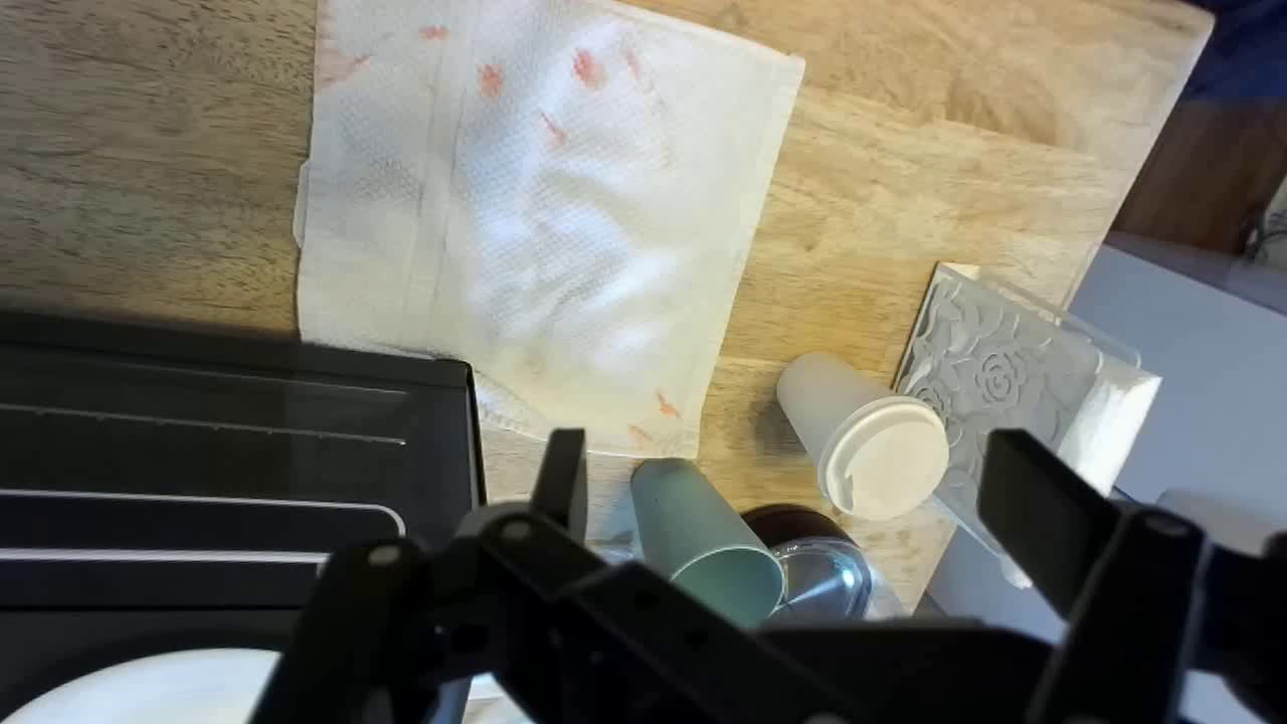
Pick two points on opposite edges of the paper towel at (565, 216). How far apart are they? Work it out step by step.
Actual size ≈ 26.7 cm
Edge pixels: (311, 145), (742, 266)
Size in the image = √((742 - 311)² + (266 - 145)²) = 448 px
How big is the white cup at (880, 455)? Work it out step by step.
Actual size ≈ 11.8 cm
Edge pixels: (780, 403), (936, 484)
Size in the image = √((936 - 780)² + (484 - 403)²) = 176 px
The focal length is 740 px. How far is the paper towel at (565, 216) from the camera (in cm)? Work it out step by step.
Distance = focal length · actual size / size in the image = 740 · 26.7 / 448 = 44.1 cm
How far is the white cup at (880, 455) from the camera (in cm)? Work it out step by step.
Distance = focal length · actual size / size in the image = 740 · 11.8 / 176 = 49.6 cm
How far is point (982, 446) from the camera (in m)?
0.500
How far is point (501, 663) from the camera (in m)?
0.116
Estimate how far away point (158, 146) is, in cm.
37.6
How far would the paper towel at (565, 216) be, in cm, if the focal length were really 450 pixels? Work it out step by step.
Distance = focal length · actual size / size in the image = 450 · 26.7 / 448 = 26.8 cm
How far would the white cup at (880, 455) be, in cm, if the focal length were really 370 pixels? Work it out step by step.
Distance = focal length · actual size / size in the image = 370 · 11.8 / 176 = 24.8 cm
